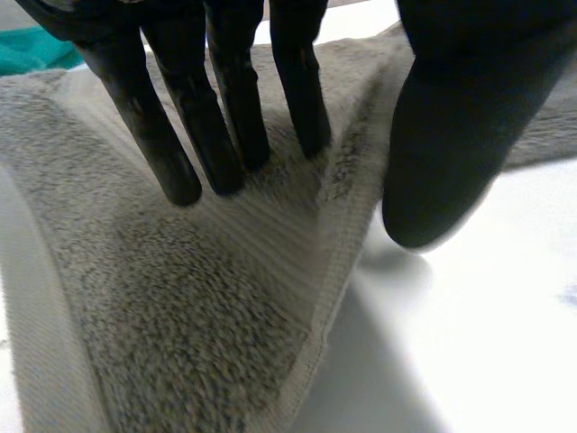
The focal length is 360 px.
The estimated depth of point (x=43, y=49) from the camera is 476 millimeters.
